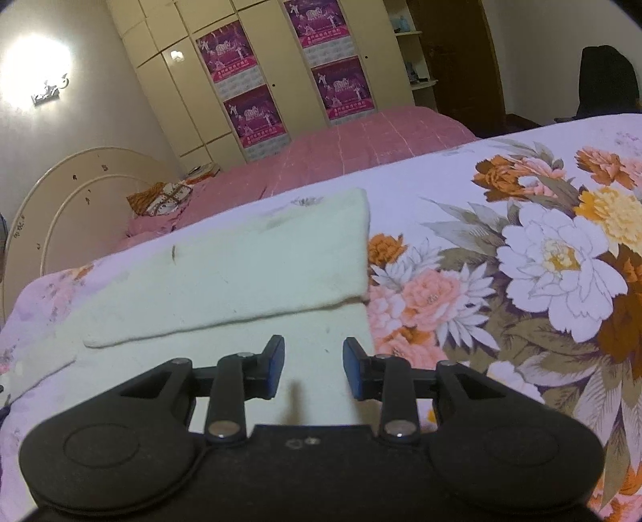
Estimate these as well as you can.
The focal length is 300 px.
Q: Which is farther away in this picture, the spot at pixel (222, 239) or the spot at pixel (548, 331)?
A: Looks like the spot at pixel (222, 239).
Q: How far away from the viewer does the spot at pixel (423, 116) sit? A rough figure will do.
A: Approximately 1.3 meters.
Q: Which is further off, the spot at pixel (450, 55) or the spot at pixel (312, 308)?
A: Probably the spot at pixel (450, 55).
Q: How far is it from the spot at pixel (133, 111) over to the spot at pixel (222, 239)? A rough figure will do.
A: Roughly 2.1 meters.
Q: I want to know how far the spot at pixel (423, 116) is from the spot at pixel (312, 308). A rough figure will do.
A: Around 1.5 meters.
Q: Give the 3D distance separating the spot at pixel (450, 55) and the spot at pixel (226, 94). A rough figure will do.
A: Straight line: 2.2 meters.
